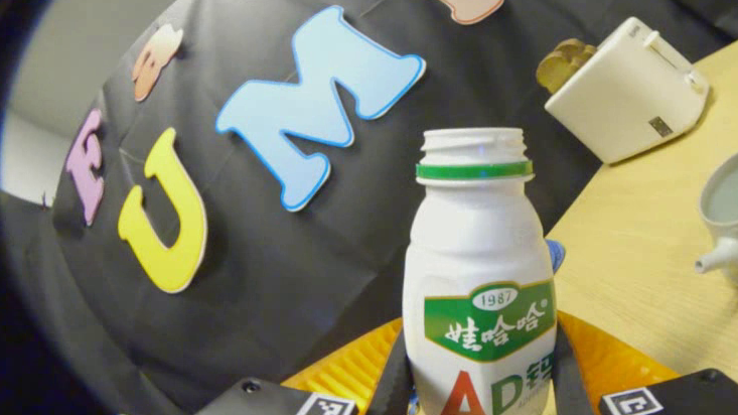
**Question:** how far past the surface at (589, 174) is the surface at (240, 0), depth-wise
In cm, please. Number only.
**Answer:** 17.4

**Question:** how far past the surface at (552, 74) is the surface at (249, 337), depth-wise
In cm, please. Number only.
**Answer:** 21.5

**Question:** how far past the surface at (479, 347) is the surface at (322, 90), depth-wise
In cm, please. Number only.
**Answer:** 47.3

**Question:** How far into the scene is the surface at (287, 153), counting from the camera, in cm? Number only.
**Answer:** 57.3

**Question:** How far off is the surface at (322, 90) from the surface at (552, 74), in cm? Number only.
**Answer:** 40.3

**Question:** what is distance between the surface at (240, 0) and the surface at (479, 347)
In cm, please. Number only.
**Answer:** 94.7

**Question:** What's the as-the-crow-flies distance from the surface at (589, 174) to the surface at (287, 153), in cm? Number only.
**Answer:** 55.1

